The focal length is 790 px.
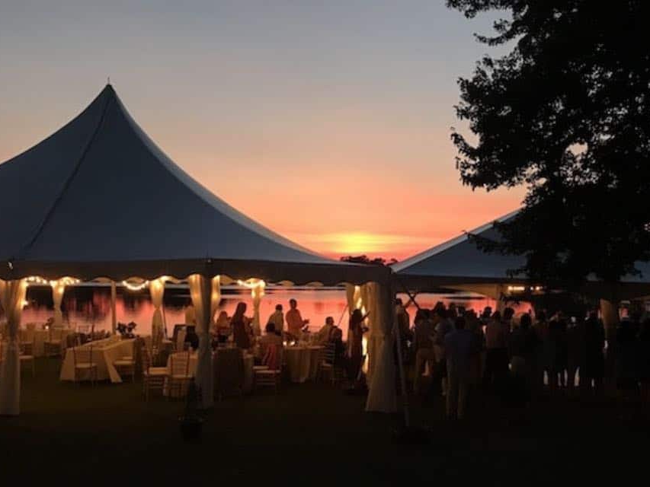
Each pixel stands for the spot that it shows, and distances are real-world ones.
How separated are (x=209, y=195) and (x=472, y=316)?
4919 mm

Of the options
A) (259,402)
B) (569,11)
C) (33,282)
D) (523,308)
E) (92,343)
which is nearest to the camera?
(569,11)

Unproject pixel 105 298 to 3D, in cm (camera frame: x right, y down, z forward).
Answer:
(-1915, 482, 6843)

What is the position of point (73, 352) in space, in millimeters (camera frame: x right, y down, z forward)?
(-4380, 1905, 13658)

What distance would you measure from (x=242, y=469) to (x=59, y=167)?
6.79 meters

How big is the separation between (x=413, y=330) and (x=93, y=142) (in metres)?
6.54

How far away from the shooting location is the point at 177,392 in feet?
39.6

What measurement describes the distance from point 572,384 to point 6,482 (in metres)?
9.13

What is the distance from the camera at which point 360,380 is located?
13325 mm

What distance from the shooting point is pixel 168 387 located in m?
12.2

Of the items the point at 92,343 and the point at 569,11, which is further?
the point at 92,343

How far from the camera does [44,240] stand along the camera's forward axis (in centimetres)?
1092

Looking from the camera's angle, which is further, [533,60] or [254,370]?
[254,370]

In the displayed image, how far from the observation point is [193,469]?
764 centimetres

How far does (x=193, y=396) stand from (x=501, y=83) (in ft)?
18.1

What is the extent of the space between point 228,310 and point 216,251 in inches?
1590

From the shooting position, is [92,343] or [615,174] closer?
[615,174]

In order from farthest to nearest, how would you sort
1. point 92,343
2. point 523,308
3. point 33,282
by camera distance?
point 523,308 > point 33,282 > point 92,343

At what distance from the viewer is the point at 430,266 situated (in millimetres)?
13943

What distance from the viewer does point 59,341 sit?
19.1 metres

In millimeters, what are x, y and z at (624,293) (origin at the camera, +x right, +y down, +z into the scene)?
(5273, 879, 13872)

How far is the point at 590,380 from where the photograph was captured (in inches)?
501

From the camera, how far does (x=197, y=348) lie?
40.3ft
